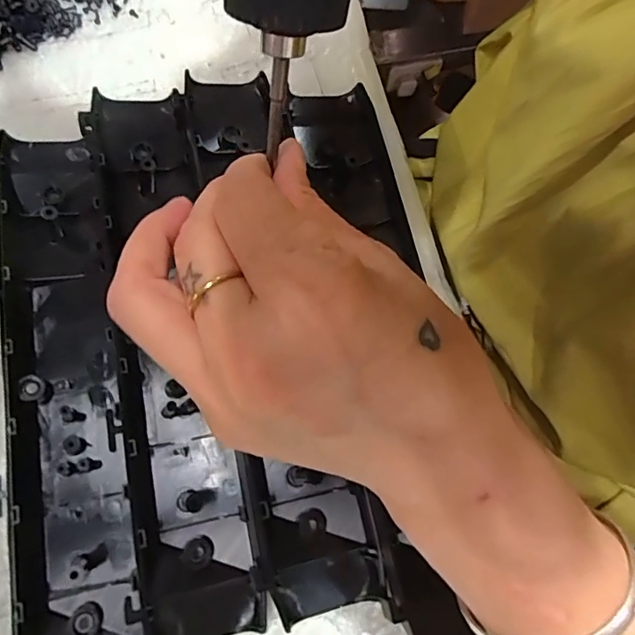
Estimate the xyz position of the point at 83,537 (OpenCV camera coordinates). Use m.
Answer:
(-0.107, 0.100, 0.221)

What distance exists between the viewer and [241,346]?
0.375 ft

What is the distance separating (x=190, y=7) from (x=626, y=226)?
28.6 centimetres

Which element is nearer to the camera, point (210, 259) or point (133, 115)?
point (210, 259)

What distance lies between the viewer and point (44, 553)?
0.717ft

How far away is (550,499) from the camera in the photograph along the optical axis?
0.15 meters

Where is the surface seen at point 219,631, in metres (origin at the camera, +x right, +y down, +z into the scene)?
(-0.042, 0.133, 0.212)

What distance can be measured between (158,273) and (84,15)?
0.27m

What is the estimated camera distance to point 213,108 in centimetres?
28.3

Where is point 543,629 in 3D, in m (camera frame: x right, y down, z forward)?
(0.063, 0.088, 0.148)

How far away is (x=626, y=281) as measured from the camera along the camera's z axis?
0.17 m

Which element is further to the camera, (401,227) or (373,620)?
(401,227)

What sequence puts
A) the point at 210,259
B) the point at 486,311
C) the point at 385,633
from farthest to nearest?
the point at 486,311, the point at 385,633, the point at 210,259

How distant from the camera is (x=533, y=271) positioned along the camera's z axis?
0.756 feet

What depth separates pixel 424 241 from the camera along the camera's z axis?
27.8 cm

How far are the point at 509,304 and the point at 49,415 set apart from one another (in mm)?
232

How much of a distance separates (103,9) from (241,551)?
33.0 centimetres

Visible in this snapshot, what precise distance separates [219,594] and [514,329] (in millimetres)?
184

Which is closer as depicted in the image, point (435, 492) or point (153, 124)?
point (435, 492)

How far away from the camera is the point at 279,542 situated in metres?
0.22

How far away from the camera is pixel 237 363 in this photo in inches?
4.51

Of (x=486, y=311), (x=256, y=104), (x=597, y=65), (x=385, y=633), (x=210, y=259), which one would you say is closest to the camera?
(x=210, y=259)

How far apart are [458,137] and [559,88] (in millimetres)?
142
